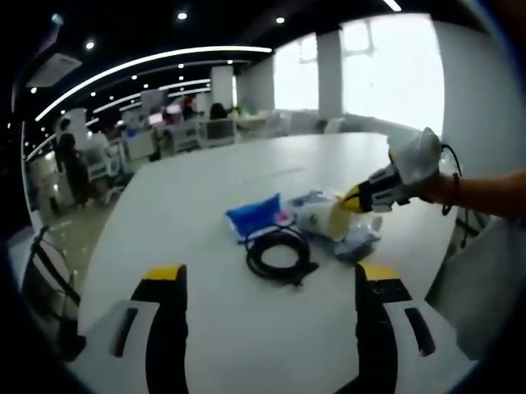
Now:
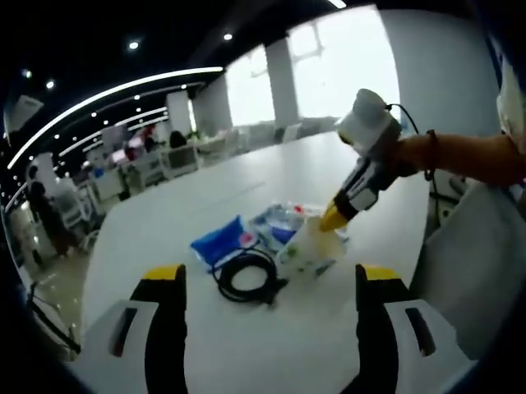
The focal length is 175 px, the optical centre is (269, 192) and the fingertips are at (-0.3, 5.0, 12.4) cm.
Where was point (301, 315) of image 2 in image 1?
[325, 302]
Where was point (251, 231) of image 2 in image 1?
[287, 211]
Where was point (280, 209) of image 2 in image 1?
[321, 195]
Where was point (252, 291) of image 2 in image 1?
[281, 270]
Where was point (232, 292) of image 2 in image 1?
[260, 267]
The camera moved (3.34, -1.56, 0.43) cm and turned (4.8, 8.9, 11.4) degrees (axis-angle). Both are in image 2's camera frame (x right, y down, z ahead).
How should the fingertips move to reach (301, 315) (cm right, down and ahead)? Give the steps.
In image 1: (325, 302)
Lens distortion: too large to triangulate
Depth: about 19.7 cm
Right of the camera: about 4.4 cm
Down from the camera: about 17.2 cm
Offset = (right, down, depth) - fingertips = (4.4, 17.2, 19.7) - (-0.3, 5.0, 12.4) = (4.7, 12.2, 7.3) cm
Would closing now pinch that exact spot? no
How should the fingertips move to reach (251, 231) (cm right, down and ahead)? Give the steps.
In image 1: (287, 211)
Lens distortion: too large to triangulate
Depth: about 38.7 cm
Right of the camera: about -4.3 cm
Down from the camera: about 8.9 cm
Offset = (right, down, depth) - fingertips = (-4.3, 8.9, 38.7) - (-0.3, 5.0, 12.4) = (-4.0, 3.9, 26.3) cm
Would closing now pinch that exact spot? no
